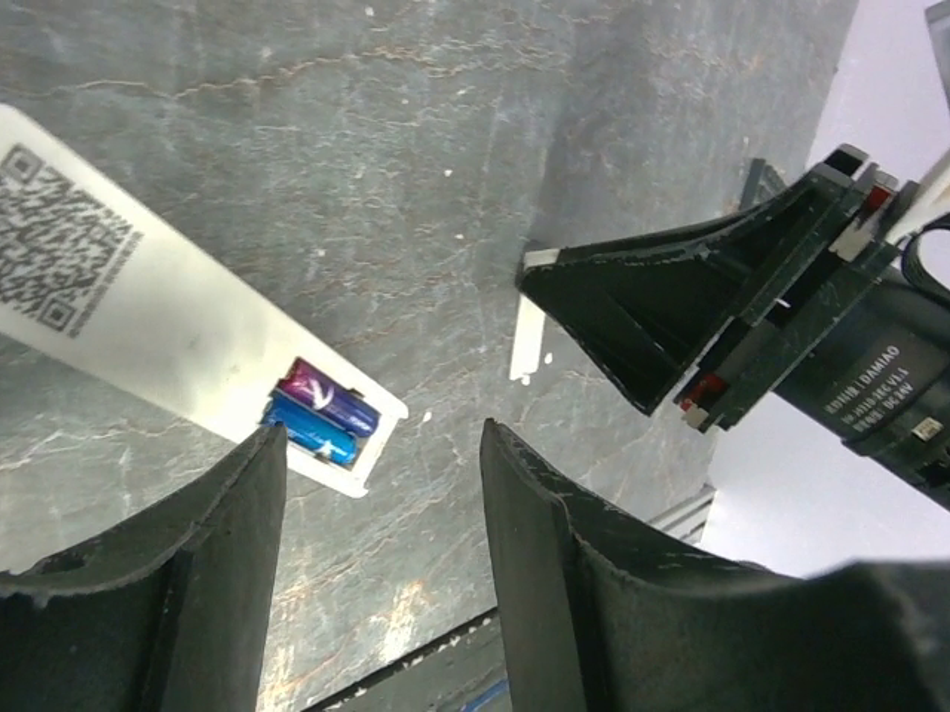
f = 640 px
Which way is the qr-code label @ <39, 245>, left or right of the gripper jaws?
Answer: Left
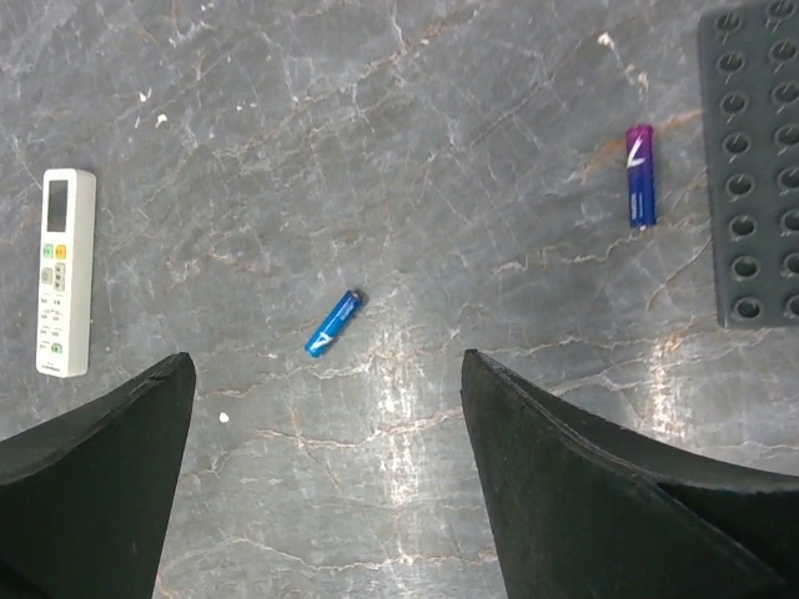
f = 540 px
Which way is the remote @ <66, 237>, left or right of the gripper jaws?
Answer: Left
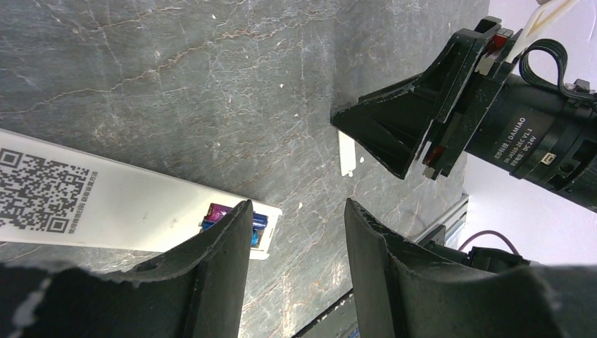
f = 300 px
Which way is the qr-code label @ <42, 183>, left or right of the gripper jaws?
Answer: Left
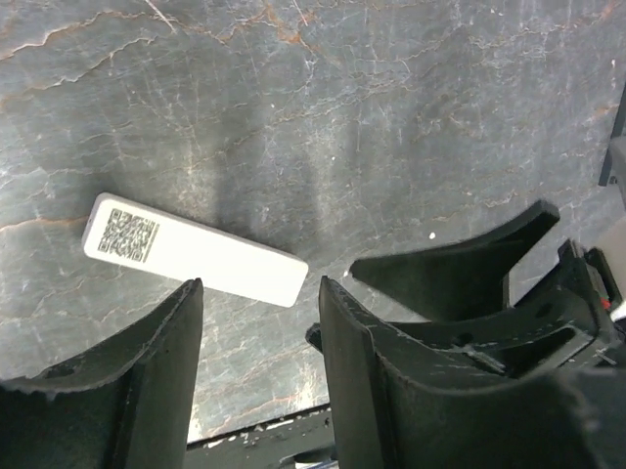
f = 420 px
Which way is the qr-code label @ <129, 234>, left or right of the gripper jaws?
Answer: Left
